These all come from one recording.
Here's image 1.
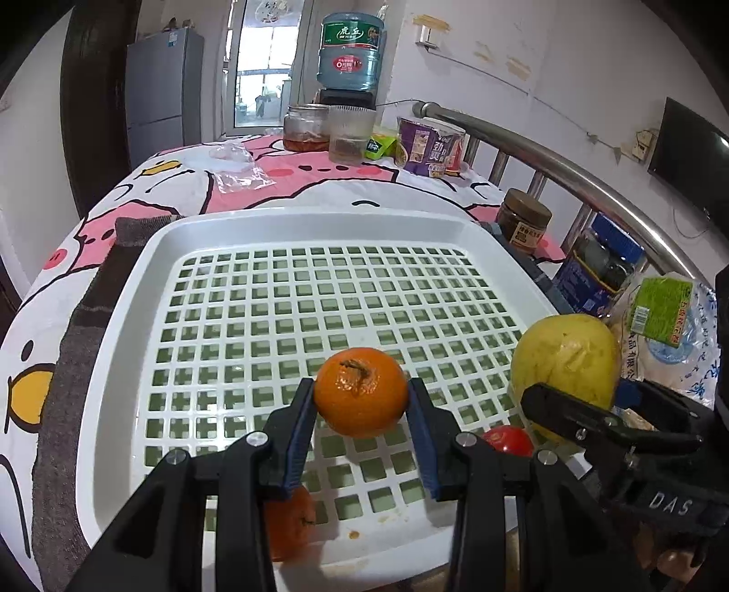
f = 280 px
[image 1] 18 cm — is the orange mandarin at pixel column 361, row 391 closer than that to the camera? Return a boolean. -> true
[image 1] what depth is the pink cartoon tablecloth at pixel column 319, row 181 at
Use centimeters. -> 37.6
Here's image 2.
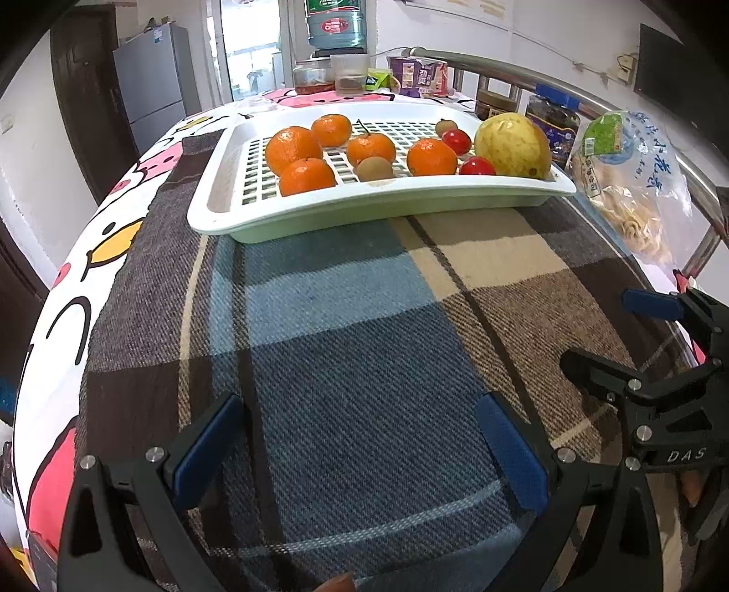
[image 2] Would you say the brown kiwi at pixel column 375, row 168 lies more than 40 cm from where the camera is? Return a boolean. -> false
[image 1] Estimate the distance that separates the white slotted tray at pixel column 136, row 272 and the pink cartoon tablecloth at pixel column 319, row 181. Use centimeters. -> 29.8
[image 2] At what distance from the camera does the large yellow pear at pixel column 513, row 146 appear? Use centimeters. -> 16.4
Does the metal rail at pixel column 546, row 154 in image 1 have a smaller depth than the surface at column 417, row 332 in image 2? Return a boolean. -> false
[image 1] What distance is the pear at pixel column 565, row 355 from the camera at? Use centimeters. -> 10.6
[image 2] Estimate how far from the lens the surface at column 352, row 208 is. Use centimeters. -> 16.2
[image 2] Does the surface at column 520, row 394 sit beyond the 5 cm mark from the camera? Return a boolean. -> true
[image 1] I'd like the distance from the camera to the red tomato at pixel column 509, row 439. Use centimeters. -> 10.9
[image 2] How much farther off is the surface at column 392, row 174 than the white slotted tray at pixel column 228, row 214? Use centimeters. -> 4.3
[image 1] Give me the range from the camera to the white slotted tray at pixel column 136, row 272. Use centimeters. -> 14.7
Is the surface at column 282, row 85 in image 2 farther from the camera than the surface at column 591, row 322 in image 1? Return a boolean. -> true
